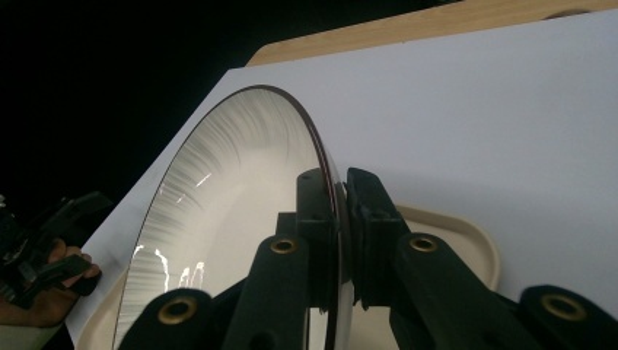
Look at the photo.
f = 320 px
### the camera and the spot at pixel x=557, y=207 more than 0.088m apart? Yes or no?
Yes.

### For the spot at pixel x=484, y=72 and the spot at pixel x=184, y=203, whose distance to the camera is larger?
The spot at pixel x=484, y=72.

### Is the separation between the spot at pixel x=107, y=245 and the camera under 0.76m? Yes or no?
Yes.

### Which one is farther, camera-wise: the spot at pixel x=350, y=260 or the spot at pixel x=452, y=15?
The spot at pixel x=452, y=15.

